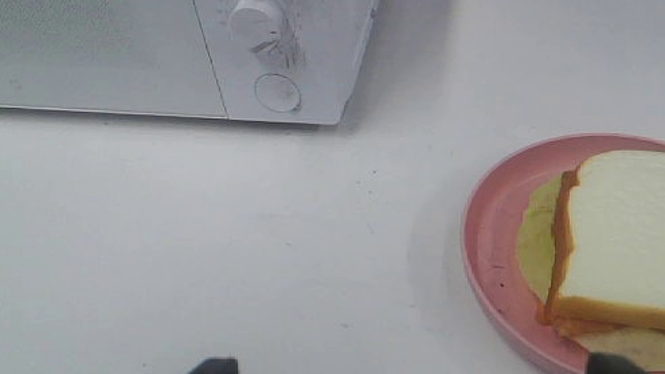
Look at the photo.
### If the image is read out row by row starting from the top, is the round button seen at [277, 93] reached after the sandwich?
No.

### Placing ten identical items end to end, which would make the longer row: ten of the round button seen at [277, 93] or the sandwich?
The sandwich.

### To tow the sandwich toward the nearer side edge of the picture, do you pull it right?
Yes.

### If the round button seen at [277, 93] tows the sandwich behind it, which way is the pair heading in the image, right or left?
Left.

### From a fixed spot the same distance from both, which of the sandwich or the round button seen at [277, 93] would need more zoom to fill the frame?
The round button.

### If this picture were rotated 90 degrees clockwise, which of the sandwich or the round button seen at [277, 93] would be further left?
The sandwich.

